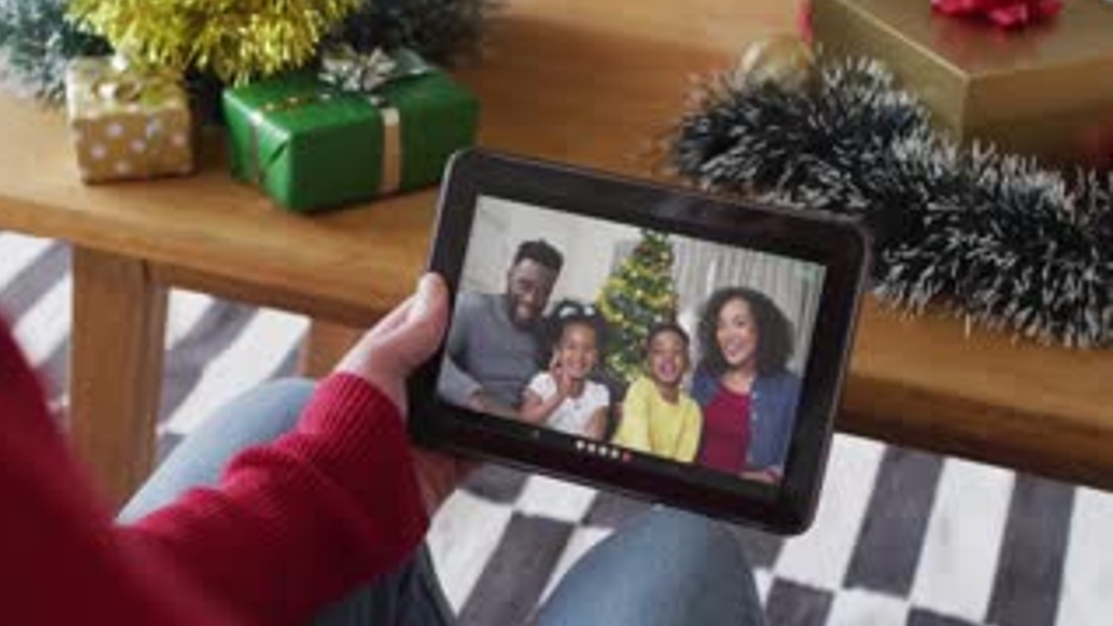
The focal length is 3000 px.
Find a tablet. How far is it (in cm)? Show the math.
Pixel: (642, 337)
Opposite edges: (432, 267), (838, 393)
Size in pixels = sqrt((838 - 432)^2 + (393 - 267)^2) = 425 px
Real size ≈ 26.6 cm
Depth = focal length * real size / size in pixels = 3000 * 26.6 / 425 = 187.8 cm
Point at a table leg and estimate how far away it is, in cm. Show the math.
Pixel: (117, 368)
Opposite edges: (117, 257), (117, 505)
Size in pixels = 505 - 257 = 248 px
Real size ≈ 18.5 cm
Depth = focal length * real size / size in pixels = 3000 * 18.5 / 248 = 223.8 cm
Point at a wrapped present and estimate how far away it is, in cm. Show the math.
Pixel: (348, 127)
Opposite edges: (232, 145), (477, 110)
Size in pixels = sqrt((477 - 232)^2 + (145 - 110)^2) = 247 px
Real size ≈ 17.0 cm
Depth = focal length * real size / size in pixels = 3000 * 17.0 / 247 = 206.5 cm
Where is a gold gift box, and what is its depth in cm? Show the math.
Pixel: (127, 120)
Opposite edges: (68, 75), (190, 173)
Size in pixels = sqrt((190 - 68)^2 + (173 - 75)^2) = 156 px
Real size ≈ 10.9 cm
Depth = focal length * real size / size in pixels = 3000 * 10.9 / 156 = 209.6 cm
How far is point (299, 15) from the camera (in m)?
2.10
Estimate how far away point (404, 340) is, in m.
1.89
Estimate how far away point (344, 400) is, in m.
1.87
